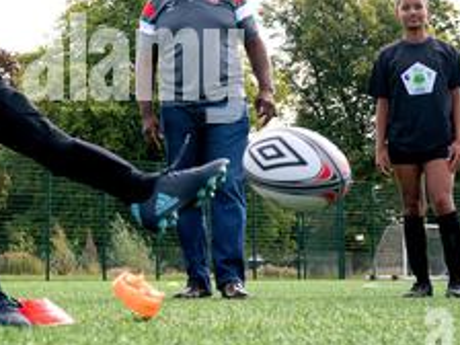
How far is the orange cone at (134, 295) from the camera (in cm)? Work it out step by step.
Edges: (116, 276), (158, 313)
Physical size ≈ 21.5 cm
Size in pixels = √((158 − 116)² + (313 − 276)²) = 56 px
Focal length ≈ 950 px
Depth = focal length × physical size ÷ size in pixels = 950 × 21.5 ÷ 56 = 364.7 cm
